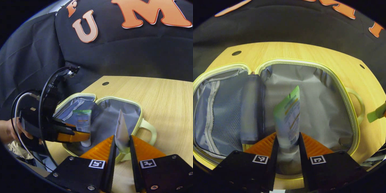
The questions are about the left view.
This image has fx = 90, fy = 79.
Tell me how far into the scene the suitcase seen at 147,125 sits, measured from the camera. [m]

0.227 metres

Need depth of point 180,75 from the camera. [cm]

32.8 centimetres

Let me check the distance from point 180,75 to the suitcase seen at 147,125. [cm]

39.4 centimetres

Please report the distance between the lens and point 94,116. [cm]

36.5 centimetres

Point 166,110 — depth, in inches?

10.9 inches

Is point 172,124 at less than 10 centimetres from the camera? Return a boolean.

false

